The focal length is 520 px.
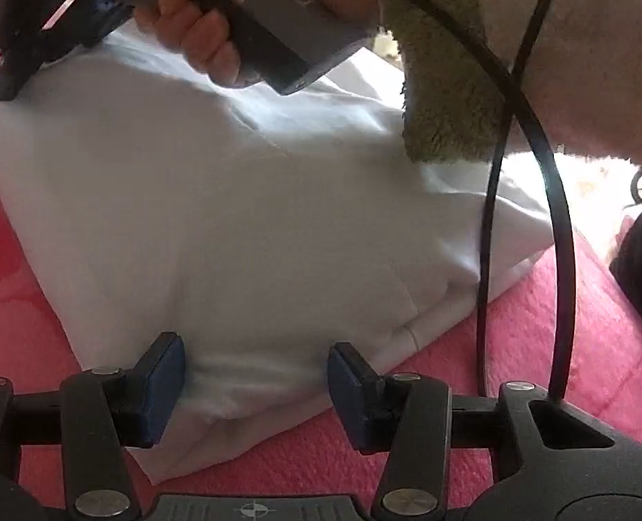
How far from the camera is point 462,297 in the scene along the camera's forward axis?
0.204 m

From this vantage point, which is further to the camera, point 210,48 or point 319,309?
point 210,48

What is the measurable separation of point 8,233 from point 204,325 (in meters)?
0.105

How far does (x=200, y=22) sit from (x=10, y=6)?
0.096 meters

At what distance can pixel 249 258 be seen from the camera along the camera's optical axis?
167 millimetres

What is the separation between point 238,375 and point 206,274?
3.4 centimetres

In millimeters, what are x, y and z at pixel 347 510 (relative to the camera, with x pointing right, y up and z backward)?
(4, -34, -66)

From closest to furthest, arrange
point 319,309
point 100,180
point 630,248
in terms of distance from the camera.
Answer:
point 319,309, point 100,180, point 630,248

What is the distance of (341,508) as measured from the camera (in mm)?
66

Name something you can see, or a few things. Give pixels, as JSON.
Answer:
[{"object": "white garment", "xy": [227, 219]}, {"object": "black cable", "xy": [525, 109]}]

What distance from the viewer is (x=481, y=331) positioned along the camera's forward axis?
206 millimetres

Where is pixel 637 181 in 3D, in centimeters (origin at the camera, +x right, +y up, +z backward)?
(103.9, 23.8, -145.6)

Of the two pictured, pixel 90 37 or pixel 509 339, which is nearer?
pixel 509 339

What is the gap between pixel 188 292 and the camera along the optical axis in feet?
0.518

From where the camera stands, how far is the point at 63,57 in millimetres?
248

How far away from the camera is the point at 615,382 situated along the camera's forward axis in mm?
215

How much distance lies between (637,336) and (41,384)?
0.282 metres

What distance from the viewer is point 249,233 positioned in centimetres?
17.2
